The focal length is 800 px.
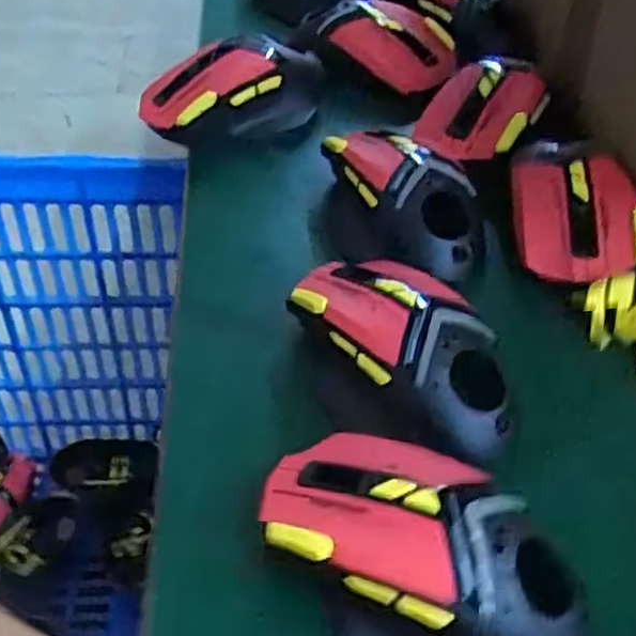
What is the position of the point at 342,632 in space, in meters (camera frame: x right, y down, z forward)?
(0.009, 0.110, 0.276)

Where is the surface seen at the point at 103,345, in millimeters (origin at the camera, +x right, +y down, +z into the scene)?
(-215, 28, 800)

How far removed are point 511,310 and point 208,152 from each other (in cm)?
20.0

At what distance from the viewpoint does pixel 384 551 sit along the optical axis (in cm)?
25.7

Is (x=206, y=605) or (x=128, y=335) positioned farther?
(x=128, y=335)

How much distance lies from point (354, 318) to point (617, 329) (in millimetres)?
133

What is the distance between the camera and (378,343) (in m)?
0.319

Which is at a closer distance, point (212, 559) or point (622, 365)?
point (212, 559)

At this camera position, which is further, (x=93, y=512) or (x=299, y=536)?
(x=93, y=512)

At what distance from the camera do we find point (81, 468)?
879mm

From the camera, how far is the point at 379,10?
20.90 inches

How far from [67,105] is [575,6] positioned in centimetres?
161.5

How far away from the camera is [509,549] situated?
257 millimetres

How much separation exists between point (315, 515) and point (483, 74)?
30.7 centimetres

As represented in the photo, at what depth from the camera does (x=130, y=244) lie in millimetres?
715

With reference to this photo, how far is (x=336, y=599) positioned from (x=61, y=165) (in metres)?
0.493

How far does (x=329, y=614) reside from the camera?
11.04 inches

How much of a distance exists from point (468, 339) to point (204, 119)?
0.229 m

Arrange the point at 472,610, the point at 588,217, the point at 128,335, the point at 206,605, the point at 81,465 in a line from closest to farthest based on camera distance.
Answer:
the point at 472,610, the point at 206,605, the point at 588,217, the point at 128,335, the point at 81,465

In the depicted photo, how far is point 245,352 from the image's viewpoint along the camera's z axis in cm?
36.3

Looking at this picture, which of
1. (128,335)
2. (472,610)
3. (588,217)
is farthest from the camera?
(128,335)

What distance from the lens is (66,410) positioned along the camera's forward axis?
2.827 ft

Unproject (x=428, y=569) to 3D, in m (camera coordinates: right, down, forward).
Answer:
(0.035, 0.080, 0.252)
